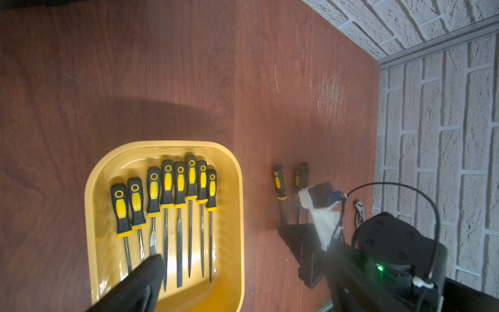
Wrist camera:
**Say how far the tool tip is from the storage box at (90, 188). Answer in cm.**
15.6 centimetres

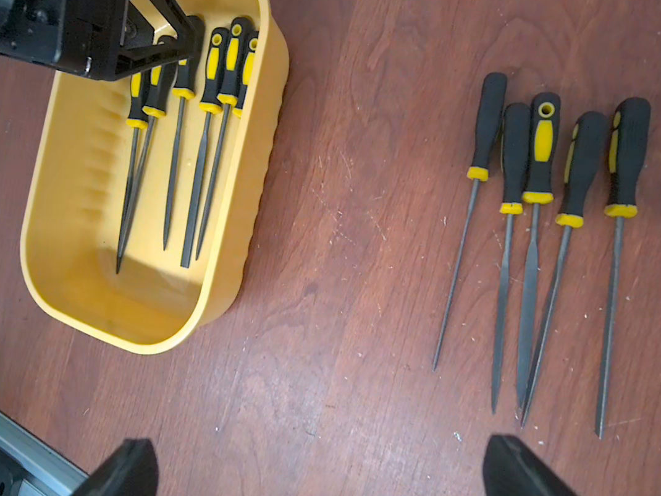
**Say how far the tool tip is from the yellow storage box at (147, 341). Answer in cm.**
20.3 centimetres

